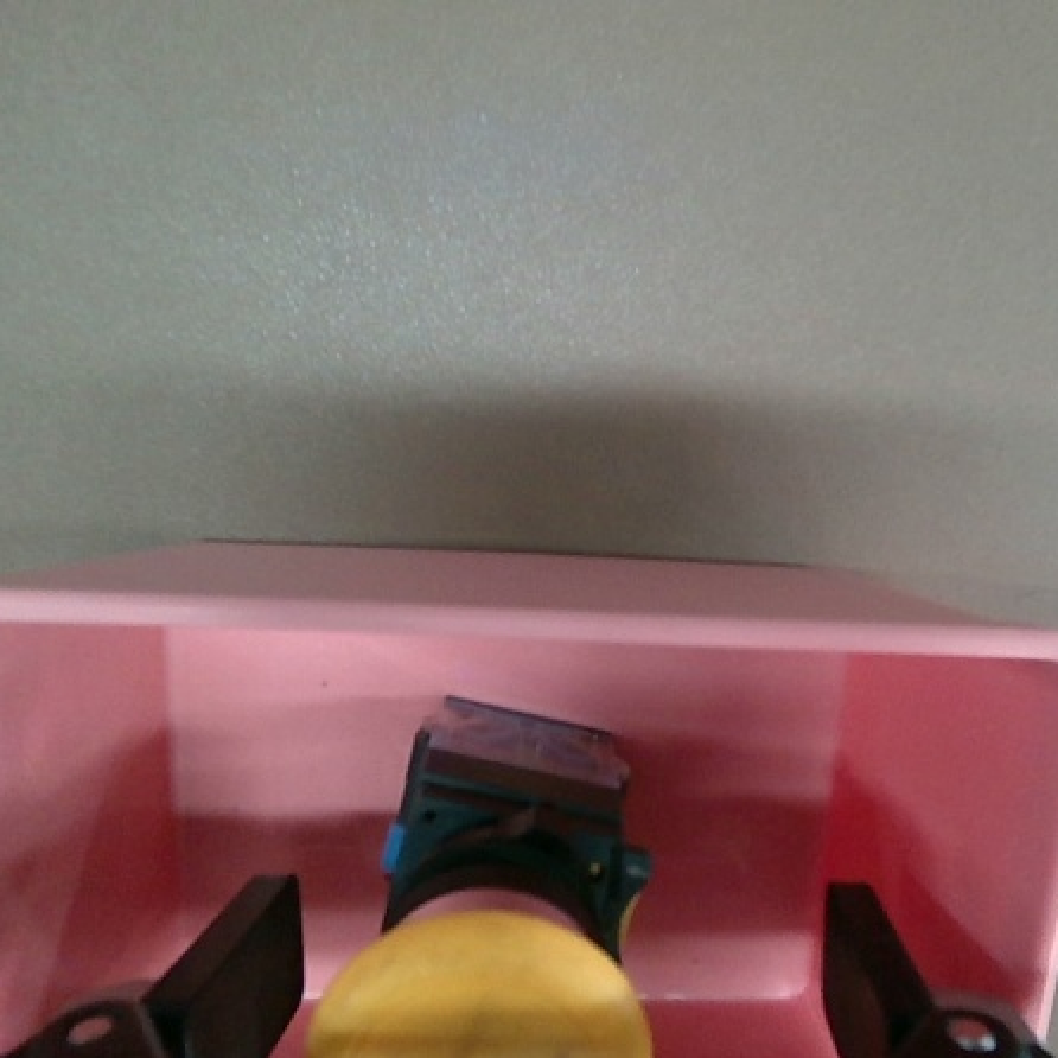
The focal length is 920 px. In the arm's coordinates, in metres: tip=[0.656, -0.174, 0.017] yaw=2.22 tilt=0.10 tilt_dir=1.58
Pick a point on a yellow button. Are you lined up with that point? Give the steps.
Yellow button: pixel (477, 1054)
Where the gripper would land: (568, 857)
Offset right in the image ≈ -0.012 m
Offset up in the image ≈ 0.020 m (as if seen from straight overhead; perspective puts the point's pixel below the landing spot)
Image right, in the arm's axes = (cos(yaw), sin(yaw)) = (cos(2.22), sin(2.22)) = (-0.605, 0.797)
Image up, in the arm's axes = (-sin(yaw), cos(yaw)) = (-0.797, -0.605)
Move = offset right * image right + offset up * image up = -0.012 * (-0.605, 0.797) + 0.020 * (-0.797, -0.605) = (-0.009, -0.022) m
Target = tip + move = (0.656, -0.174) + (-0.009, -0.022) = (0.647, -0.196) m
Length of the move = sqrt((-0.009)^2 + (-0.022)^2) = 0.024 m
Lined up (within 0.02 m)? 0.024 >= 0.02, so no
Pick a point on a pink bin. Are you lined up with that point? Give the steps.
Pink bin: pixel (980, 734)
Where the gripper would land: (568, 857)
Offset right in the image ≈ 0.059 m
Offset up in the image ≈ 0.041 m
Image right, in the arm's axes = (cos(yaw), sin(yaw)) = (cos(2.22), sin(2.22)) = (-0.605, 0.797)
Image up, in the arm's axes = (-sin(yaw), cos(yaw)) = (-0.797, -0.605)
Move = offset right * image right + offset up * image up = 0.059 * (-0.605, 0.797) + 0.041 * (-0.797, -0.605) = (-0.068, 0.022) m
Target = tip + move = (0.656, -0.174) + (-0.068, 0.022) = (0.588, -0.152) m
Length of the move = sqrt((-0.068)^2 + 0.022^2) = 0.071 m
Lined up (within 0.02 m)? 0.071 >= 0.02, so no
